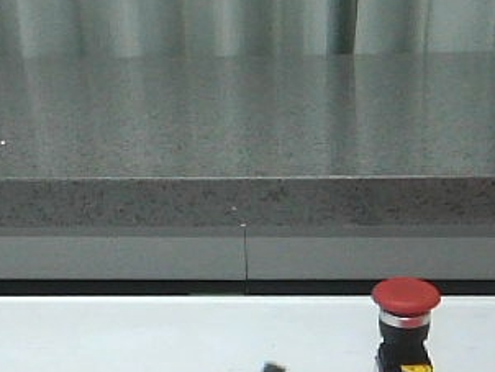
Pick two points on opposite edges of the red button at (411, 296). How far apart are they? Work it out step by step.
Real span ≈ 3.8 cm
Endpoints: (372, 296), (440, 296)
Span in the image = 440 - 372 = 68 px
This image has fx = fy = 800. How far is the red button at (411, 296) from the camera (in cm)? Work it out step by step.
Distance from the camera = focal length × real span / span in the image = 800 × 3.8 / 68 = 44.7 cm
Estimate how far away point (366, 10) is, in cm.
116.8
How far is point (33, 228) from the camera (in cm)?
63.8
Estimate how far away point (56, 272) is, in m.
0.655
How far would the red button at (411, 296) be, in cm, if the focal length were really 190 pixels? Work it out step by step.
Distance from the camera = focal length × real span / span in the image = 190 × 3.8 / 68 = 10.6 cm
